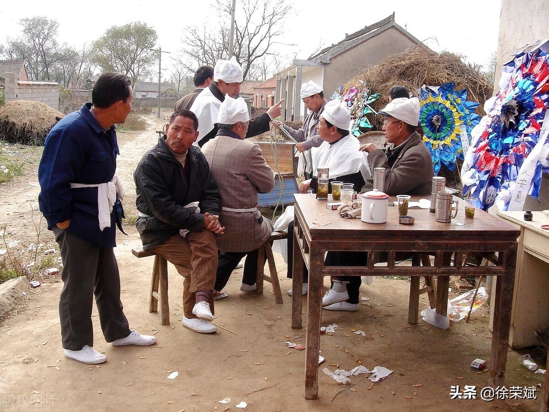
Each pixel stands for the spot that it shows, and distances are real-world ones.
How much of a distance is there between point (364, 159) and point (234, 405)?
95.9 inches

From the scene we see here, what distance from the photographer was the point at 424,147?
147 inches

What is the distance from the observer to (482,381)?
303cm

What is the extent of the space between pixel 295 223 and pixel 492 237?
55.4 inches

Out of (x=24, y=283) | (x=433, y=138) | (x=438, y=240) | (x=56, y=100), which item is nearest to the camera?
(x=438, y=240)

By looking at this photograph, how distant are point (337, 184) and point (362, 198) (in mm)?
620

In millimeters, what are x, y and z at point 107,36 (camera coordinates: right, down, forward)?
(-15640, -15855, 45906)

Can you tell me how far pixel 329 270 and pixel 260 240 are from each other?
1486 millimetres

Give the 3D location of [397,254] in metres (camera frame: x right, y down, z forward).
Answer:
(0.95, 0.37, 3.78)

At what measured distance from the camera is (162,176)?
3531 mm

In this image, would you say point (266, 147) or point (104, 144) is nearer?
point (104, 144)

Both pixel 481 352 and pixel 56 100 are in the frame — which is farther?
pixel 56 100

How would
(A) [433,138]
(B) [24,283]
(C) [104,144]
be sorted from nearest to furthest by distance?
(C) [104,144] < (B) [24,283] < (A) [433,138]

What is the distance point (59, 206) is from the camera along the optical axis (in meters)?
2.86

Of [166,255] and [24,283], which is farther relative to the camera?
[24,283]

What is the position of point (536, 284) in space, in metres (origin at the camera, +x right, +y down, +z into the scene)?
(1.77, 0.53, 3.30)

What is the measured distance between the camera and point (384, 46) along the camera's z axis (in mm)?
16875

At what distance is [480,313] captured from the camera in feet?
13.4

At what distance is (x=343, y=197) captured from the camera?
3.16 metres

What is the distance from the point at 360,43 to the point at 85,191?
14816 millimetres

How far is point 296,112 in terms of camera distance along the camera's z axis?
17.8 m

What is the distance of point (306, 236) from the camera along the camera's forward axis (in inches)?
112

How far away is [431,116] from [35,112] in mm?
13422
